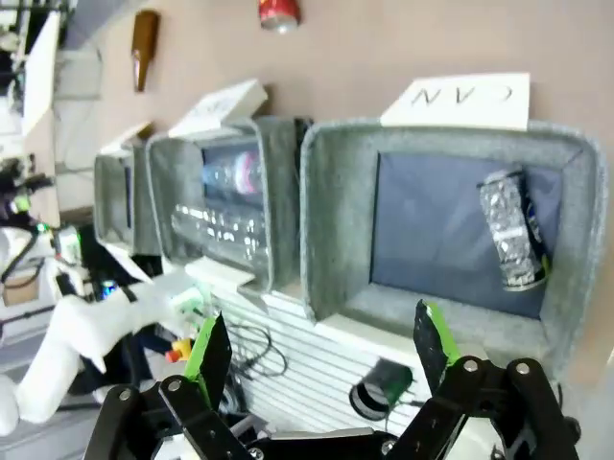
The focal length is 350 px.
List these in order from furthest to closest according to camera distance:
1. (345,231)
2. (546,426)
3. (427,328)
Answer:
(345,231) > (427,328) > (546,426)

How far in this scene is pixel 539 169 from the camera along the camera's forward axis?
0.259 meters

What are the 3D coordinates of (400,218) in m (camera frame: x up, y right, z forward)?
(0.022, 0.109, 0.366)

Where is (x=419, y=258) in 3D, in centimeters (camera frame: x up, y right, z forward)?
(-2.0, 12.9, 35.9)

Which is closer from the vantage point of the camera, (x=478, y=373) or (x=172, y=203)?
(x=478, y=373)

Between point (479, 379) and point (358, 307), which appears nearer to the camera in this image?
point (479, 379)

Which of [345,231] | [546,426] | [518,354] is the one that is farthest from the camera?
[345,231]

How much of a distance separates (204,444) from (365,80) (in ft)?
1.299

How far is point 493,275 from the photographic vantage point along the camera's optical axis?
0.304 metres

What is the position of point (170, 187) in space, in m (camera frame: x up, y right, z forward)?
(0.088, -0.218, 0.562)

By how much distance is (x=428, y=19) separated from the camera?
298 mm

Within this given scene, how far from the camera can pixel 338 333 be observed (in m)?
0.344

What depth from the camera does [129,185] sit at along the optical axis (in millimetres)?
770

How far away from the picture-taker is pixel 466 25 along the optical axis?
0.272 meters

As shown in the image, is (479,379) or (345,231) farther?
(345,231)

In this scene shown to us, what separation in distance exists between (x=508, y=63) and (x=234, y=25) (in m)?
0.443

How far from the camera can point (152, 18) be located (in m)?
0.600

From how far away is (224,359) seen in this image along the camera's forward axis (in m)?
0.132

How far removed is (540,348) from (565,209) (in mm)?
128

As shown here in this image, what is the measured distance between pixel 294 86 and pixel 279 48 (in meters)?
0.070

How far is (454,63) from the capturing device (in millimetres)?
291

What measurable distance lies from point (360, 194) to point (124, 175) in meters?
0.630

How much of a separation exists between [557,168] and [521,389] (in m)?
0.253
